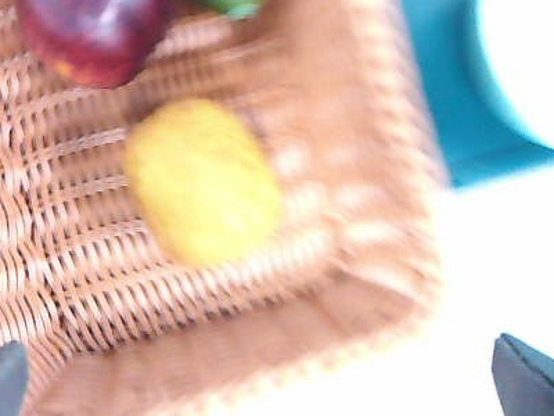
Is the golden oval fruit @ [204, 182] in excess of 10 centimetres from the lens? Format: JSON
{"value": true}
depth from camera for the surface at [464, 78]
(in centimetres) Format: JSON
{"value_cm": 30.9}
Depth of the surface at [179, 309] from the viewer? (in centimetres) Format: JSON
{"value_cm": 28.3}
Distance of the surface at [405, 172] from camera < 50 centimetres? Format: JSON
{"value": true}
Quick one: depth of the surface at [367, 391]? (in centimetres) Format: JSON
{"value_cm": 29.6}
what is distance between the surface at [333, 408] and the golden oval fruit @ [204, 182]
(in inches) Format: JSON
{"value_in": 5.1}
